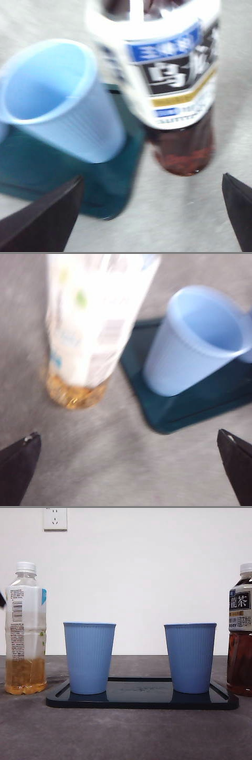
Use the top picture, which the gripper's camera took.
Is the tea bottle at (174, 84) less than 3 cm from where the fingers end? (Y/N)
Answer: N
